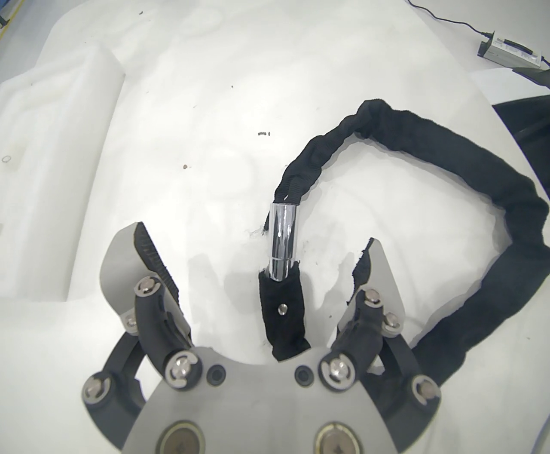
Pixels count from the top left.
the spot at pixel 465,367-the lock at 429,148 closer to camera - The spot at pixel 465,367.
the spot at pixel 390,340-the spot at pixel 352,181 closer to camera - The spot at pixel 390,340.
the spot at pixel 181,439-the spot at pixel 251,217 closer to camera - The spot at pixel 181,439.
